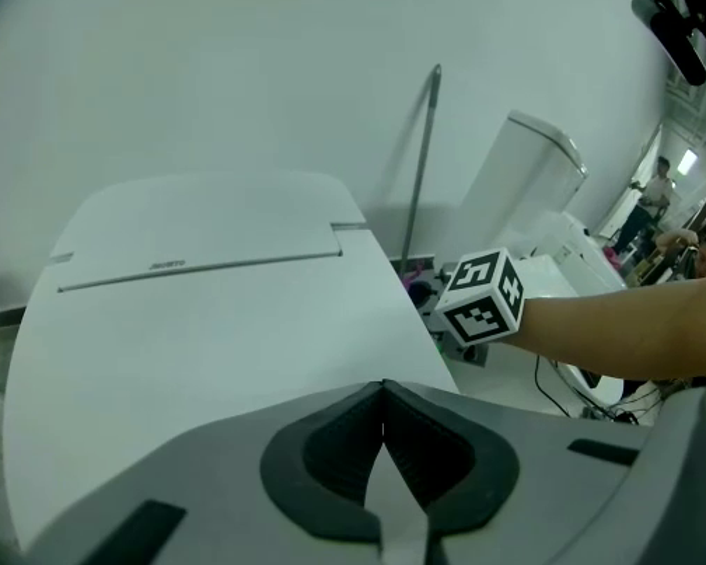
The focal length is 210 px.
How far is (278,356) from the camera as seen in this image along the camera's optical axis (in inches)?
6.18

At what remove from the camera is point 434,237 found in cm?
88.5

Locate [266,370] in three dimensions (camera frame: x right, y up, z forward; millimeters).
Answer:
(-65, -65, 149)

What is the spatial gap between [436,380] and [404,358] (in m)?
0.035

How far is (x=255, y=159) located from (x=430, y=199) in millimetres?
581

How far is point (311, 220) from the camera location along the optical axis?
25.1 centimetres

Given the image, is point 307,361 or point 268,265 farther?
point 268,265

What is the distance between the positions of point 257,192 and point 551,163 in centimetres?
51.3

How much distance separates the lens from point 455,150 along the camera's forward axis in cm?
57.8

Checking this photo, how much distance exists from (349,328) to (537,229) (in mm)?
608

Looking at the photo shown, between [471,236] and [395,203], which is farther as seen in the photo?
[395,203]

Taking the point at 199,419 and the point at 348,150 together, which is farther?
the point at 348,150

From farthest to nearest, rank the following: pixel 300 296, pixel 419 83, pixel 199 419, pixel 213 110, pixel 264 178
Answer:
pixel 419 83
pixel 213 110
pixel 264 178
pixel 300 296
pixel 199 419

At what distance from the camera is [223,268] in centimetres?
18.9

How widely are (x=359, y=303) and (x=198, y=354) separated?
0.142 m

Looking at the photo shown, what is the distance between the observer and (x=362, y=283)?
21.4cm

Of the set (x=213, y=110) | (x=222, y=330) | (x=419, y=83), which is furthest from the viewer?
(x=419, y=83)

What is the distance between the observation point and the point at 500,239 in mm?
403

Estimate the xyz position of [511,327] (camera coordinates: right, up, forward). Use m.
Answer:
(0.158, -0.047, 0.177)

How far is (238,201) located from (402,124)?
1.606 feet

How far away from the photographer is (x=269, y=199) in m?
0.258

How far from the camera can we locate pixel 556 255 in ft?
3.235

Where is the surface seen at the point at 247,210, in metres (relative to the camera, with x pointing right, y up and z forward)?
(-0.128, 0.084, 0.237)
